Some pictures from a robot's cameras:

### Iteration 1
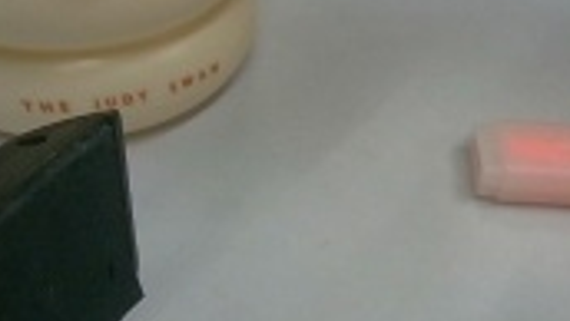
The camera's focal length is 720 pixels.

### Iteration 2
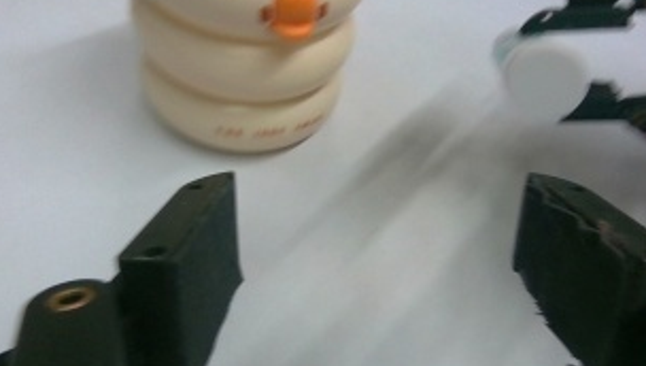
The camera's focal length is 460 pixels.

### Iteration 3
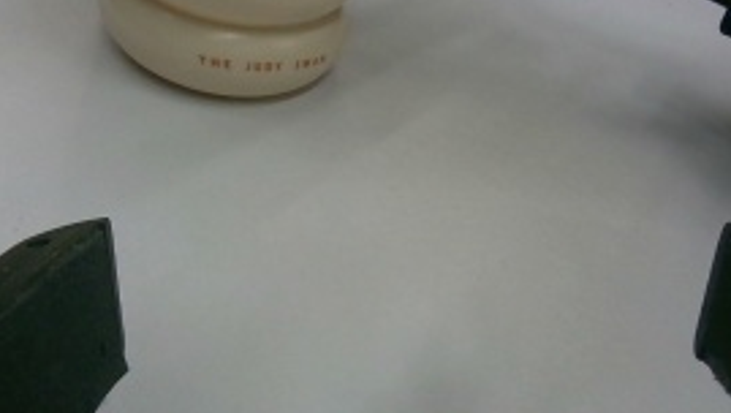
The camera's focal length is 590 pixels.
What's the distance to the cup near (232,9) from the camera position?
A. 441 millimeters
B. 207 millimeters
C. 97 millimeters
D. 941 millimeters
B
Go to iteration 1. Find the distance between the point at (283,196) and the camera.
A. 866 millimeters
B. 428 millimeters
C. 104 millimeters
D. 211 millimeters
D
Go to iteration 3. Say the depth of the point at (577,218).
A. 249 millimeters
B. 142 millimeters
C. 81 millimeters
A
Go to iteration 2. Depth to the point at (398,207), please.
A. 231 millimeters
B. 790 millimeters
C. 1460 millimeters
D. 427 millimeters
A
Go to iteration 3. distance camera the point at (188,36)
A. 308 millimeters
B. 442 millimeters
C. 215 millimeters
C
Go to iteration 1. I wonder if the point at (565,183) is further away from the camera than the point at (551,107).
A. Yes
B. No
B
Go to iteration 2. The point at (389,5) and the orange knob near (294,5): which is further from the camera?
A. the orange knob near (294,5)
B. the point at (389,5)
B
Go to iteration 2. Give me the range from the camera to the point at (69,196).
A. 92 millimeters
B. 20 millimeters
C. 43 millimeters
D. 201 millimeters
D
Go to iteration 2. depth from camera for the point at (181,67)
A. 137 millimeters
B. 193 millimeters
B
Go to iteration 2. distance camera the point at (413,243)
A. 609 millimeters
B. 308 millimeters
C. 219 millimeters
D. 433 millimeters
C
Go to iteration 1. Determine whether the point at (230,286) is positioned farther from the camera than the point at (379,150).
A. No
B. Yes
A
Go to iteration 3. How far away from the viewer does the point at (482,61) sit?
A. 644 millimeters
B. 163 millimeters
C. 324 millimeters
C
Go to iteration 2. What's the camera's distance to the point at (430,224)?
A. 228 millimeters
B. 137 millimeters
A
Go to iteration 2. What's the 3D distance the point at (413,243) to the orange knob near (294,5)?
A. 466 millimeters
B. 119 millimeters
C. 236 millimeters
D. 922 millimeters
B
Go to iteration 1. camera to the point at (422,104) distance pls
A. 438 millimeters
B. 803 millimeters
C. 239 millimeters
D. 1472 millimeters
C
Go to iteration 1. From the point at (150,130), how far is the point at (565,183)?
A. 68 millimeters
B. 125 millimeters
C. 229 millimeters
B
